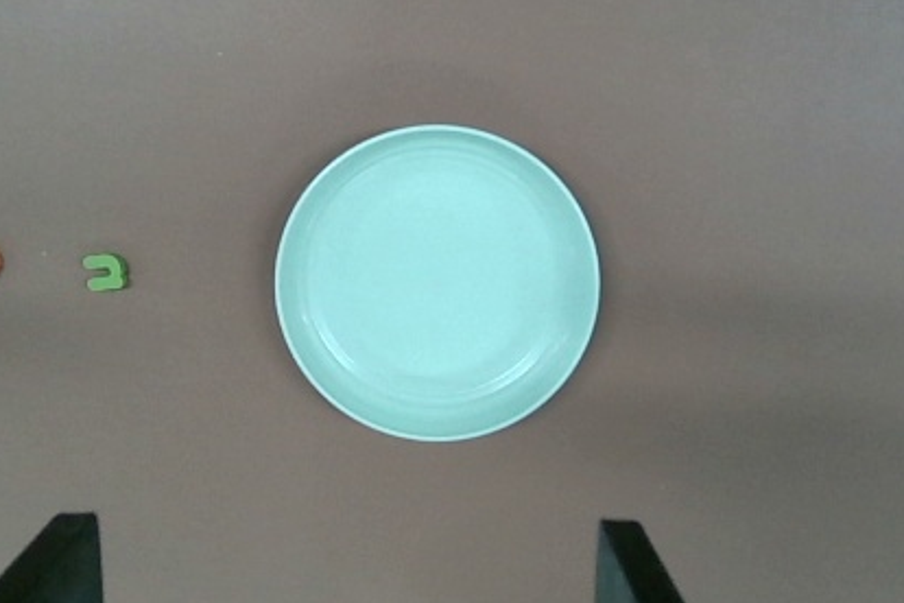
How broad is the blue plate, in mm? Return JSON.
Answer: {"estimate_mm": 198}
